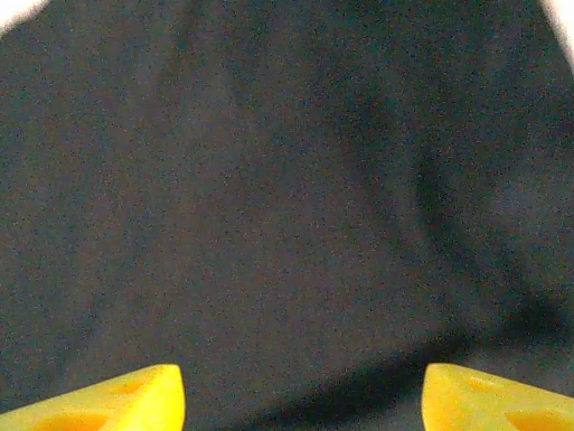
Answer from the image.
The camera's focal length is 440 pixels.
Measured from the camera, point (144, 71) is 19.6 cm away.
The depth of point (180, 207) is 19.2 cm.
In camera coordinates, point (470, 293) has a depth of 14.9 cm.
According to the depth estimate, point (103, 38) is 20.4 cm from the camera.
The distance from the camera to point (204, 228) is 18.8 cm.
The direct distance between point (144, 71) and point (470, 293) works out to 16.3 cm.
